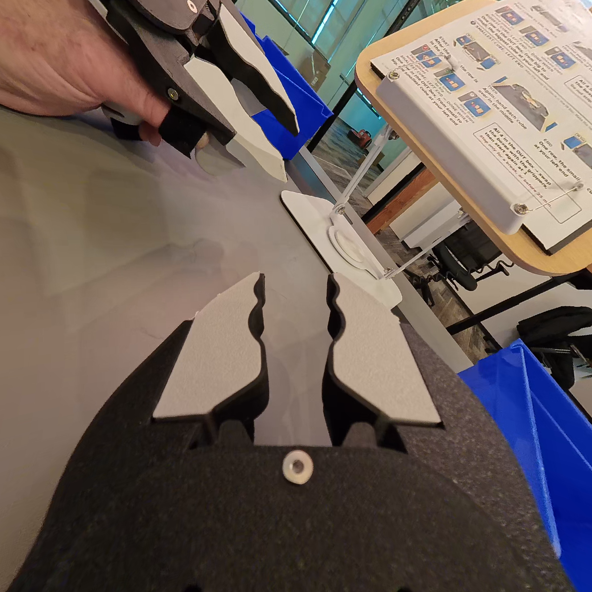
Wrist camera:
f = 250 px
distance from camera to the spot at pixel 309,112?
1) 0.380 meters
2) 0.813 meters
1
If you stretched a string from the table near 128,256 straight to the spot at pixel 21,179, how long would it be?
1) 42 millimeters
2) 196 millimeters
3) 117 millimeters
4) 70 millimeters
4
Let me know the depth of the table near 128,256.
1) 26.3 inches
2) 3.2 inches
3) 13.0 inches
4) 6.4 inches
4
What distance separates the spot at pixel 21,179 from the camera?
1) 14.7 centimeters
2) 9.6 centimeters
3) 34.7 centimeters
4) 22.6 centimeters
1
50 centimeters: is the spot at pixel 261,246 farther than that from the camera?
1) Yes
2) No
2
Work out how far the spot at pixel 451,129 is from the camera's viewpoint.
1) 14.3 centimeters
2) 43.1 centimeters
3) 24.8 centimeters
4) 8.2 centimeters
3
